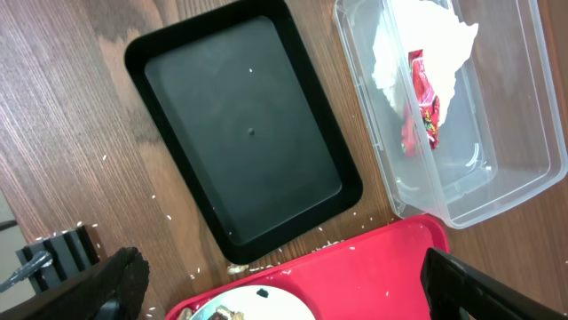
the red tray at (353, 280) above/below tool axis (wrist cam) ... down: 254 millimeters
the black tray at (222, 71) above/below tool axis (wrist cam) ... up: 16 millimeters
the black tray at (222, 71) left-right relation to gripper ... left
